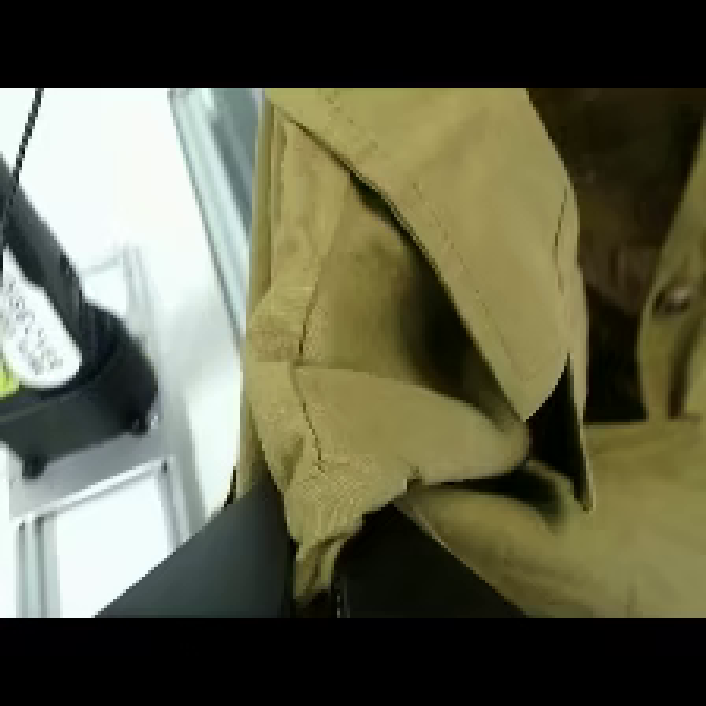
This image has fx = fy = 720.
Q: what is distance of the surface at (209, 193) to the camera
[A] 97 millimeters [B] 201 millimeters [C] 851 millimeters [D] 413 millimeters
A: C
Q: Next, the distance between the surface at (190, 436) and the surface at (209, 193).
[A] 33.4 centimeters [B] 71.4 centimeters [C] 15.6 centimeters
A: A
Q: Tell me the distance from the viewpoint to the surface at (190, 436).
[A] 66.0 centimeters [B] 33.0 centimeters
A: A
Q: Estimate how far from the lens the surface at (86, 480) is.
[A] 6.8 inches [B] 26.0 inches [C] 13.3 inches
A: B
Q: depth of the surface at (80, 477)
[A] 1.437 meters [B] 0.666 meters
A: B
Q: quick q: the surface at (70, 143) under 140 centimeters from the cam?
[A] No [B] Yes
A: B
